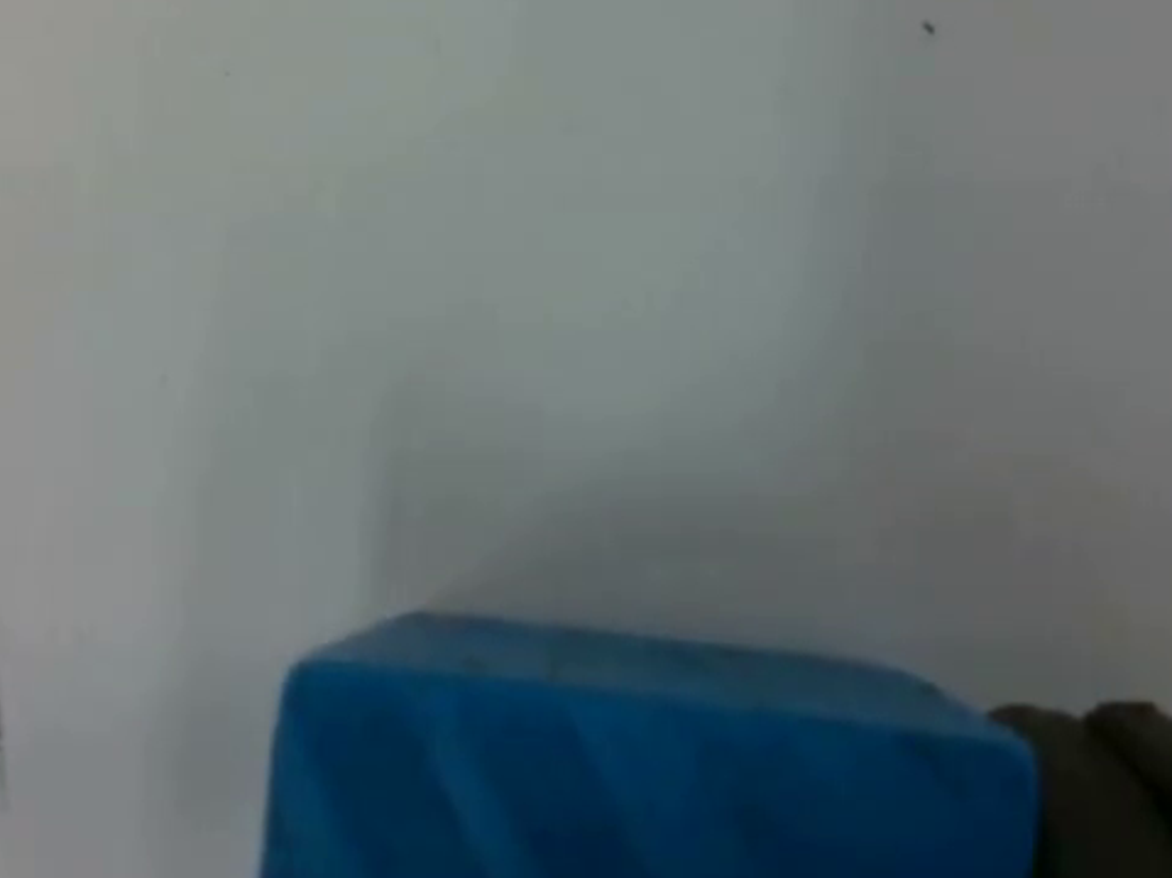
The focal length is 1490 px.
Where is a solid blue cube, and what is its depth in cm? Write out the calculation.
Position in the image: (495, 786)
Edges: (272, 785), (1033, 785)
Apparent size = 1033 - 272 = 761 px
Real size ≈ 5.0 cm
Distance from the camera = focal length * real size / apparent size = 1490 * 5.0 / 761 = 9.8 cm
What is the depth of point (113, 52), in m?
0.16
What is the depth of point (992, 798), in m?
0.10
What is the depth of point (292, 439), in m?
0.15
